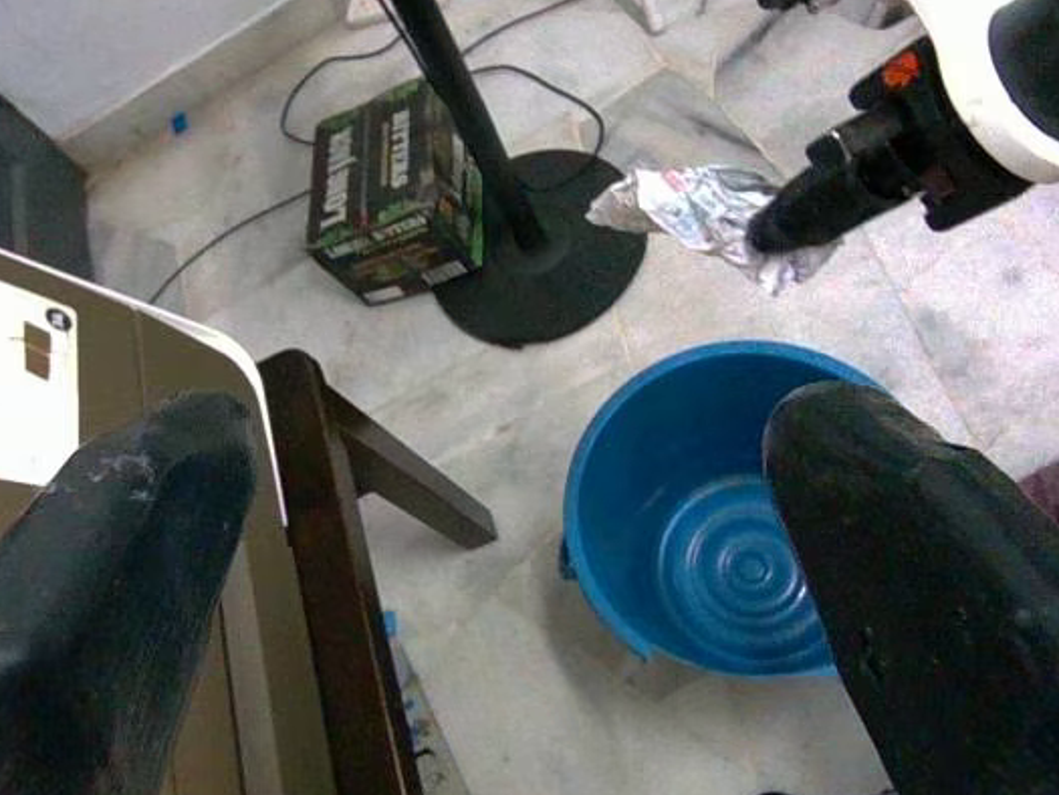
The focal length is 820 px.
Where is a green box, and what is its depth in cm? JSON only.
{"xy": [394, 224], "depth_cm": 95.1}
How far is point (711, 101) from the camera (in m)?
1.021
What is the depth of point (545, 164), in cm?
104.9
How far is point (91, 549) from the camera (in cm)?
6.2
